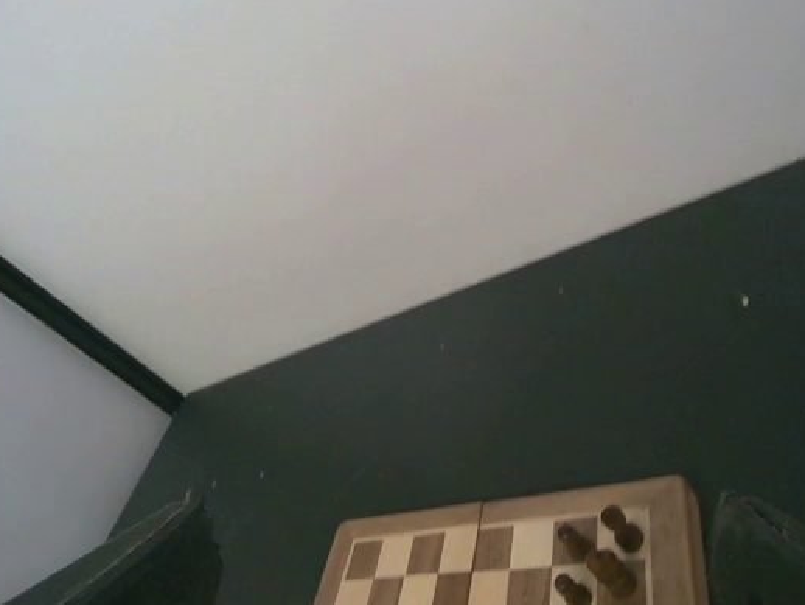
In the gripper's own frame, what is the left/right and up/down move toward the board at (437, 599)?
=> 0.013 m left and 0.275 m down
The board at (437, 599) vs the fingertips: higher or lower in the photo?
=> lower
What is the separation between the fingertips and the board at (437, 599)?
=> 0.348 m
